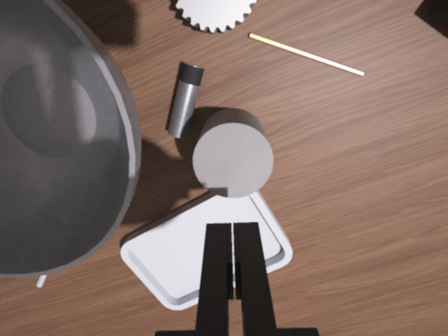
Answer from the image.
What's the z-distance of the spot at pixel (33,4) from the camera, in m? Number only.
0.154
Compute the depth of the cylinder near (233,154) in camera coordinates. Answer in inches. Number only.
6.7
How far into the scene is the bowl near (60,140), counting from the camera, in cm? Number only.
21.4
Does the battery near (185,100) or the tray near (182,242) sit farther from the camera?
tray
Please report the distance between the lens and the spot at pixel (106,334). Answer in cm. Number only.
30.0
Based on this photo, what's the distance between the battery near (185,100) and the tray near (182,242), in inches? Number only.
4.9
